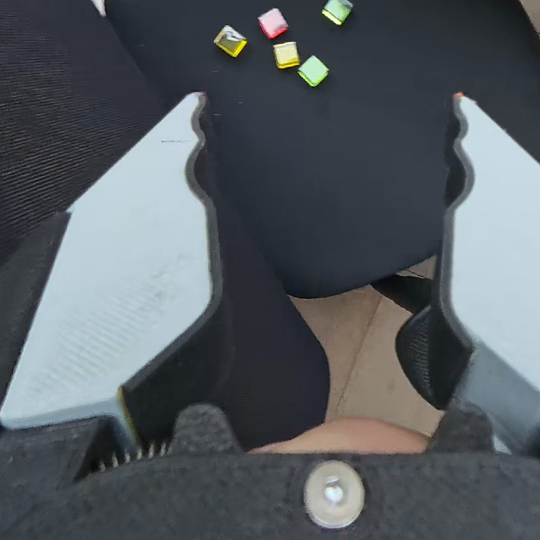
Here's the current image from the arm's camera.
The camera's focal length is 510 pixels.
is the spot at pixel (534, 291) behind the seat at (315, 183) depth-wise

no

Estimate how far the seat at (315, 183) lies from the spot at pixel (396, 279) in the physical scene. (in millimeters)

about 156mm

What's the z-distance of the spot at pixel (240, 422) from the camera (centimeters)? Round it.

about 33cm

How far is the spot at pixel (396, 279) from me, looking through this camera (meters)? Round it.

about 0.63m

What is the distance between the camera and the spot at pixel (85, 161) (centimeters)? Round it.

about 30cm

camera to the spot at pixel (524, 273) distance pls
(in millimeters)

about 78mm

